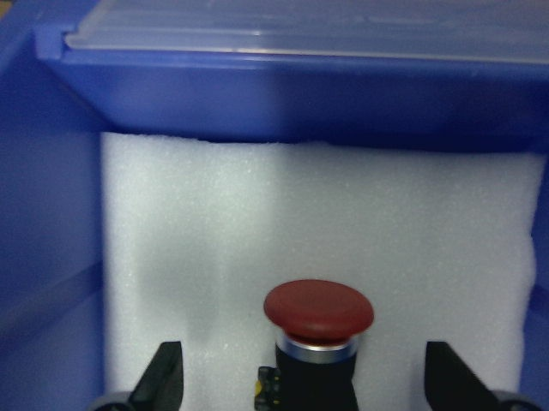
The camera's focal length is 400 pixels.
From the hand camera's perspective, the red button is offset from the gripper centerline by 0.025 m up.
The sideways correction needed to align the end effector with the red button is 0.002 m to the right.
